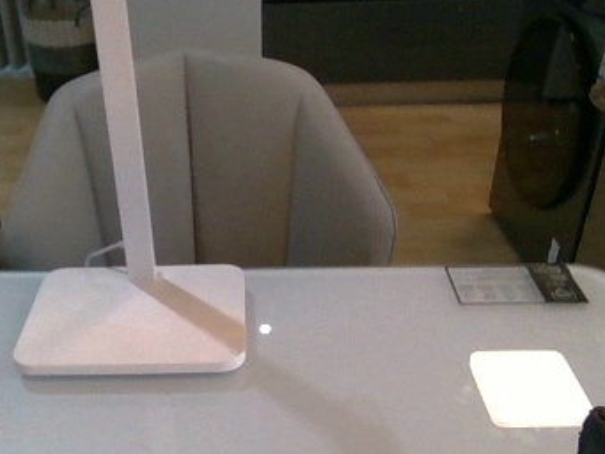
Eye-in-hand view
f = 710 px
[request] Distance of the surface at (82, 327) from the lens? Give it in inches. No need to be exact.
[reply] 27 inches.
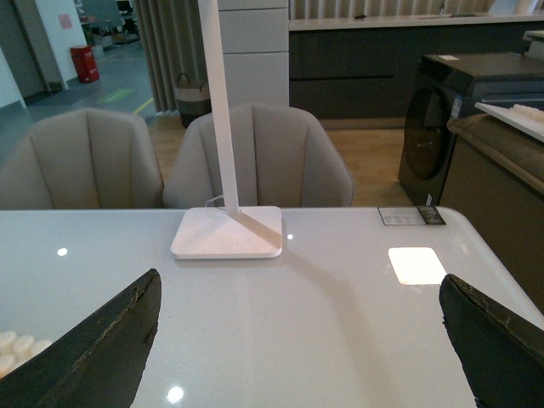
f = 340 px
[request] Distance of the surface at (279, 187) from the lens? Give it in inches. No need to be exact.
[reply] 38 inches.
